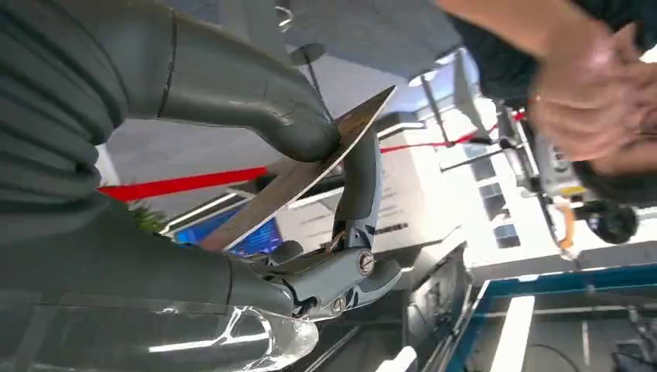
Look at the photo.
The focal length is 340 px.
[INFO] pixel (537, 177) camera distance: 1.79 m
